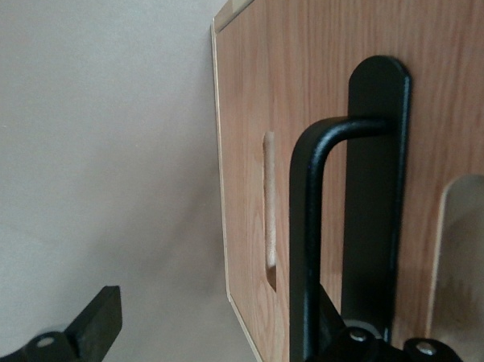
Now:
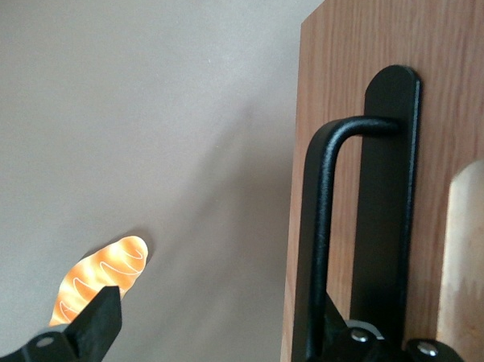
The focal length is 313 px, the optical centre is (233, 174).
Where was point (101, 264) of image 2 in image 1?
out of view
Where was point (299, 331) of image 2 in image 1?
on the gripper
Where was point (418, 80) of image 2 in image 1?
moved
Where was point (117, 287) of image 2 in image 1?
on the gripper
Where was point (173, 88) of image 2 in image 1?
out of view
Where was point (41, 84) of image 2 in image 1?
out of view
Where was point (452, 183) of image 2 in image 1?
moved
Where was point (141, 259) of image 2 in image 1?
out of view
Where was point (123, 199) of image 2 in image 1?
out of view
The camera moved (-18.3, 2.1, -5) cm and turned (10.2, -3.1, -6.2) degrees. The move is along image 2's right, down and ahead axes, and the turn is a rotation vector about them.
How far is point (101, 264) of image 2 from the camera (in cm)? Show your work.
Same point in image 1: out of view, so can't triangulate
Estimated depth: about 32.7 cm
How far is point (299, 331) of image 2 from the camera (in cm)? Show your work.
Same point in image 1: it moves with the camera, so can't triangulate
Estimated depth: about 11.2 cm
